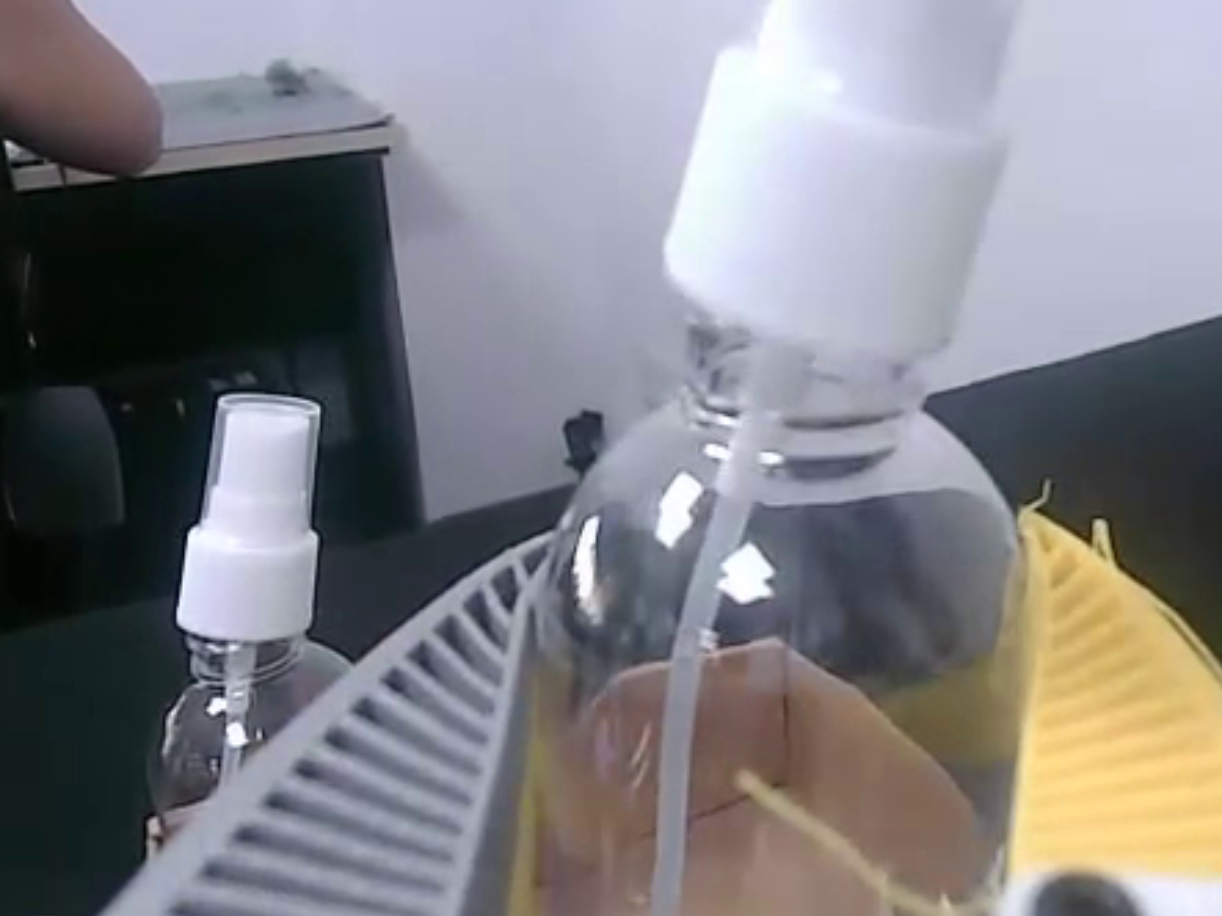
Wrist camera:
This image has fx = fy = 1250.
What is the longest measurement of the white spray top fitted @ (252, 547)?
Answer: Somewhere around 4 centimetres.
